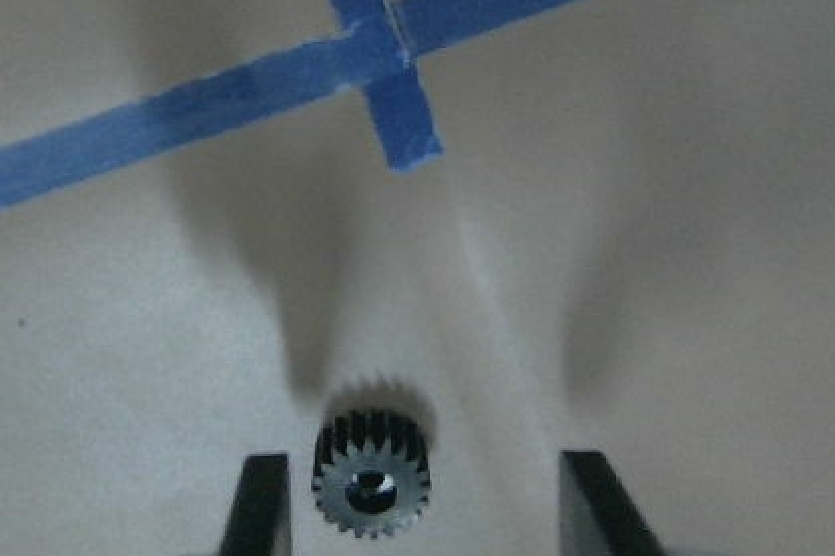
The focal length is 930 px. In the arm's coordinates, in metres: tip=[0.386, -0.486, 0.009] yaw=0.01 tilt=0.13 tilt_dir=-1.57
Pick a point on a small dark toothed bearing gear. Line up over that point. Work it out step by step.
Small dark toothed bearing gear: pixel (371, 481)
Going straight down, the gripper lands at: (420, 483)
Gap right in the picture ~ -0.009 m
Gap up in the picture ~ -0.002 m
Picture right, in the arm's axes = (cos(yaw), sin(yaw)) = (cos(0.01), sin(0.01)) = (1.000, 0.010)
Picture up, in the arm's axes = (-sin(yaw), cos(yaw)) = (-0.010, 1.000)
Move = gap right * picture right + gap up * picture up = -0.009 * (1.000, 0.010) + (-0.002) * (-0.010, 1.000) = (-0.009, -0.002) m
New position = tip + move = (0.386, -0.486) + (-0.009, -0.002) = (0.377, -0.488) m
Length of the move = sqrt((-0.009)**2 + (-0.002)**2) = 0.009 m
Lined up before moving (within 0.02 m)? 0.009 < 0.02, so yes
